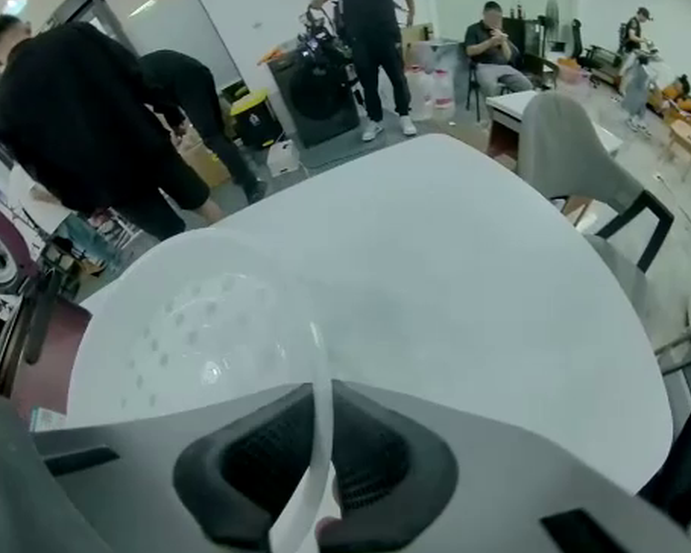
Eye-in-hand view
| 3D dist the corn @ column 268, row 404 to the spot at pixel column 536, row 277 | No corn in this image |
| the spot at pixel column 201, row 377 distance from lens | 0.141 metres |
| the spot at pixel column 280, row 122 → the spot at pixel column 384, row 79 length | 1.179 metres |
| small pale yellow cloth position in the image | Not in frame |
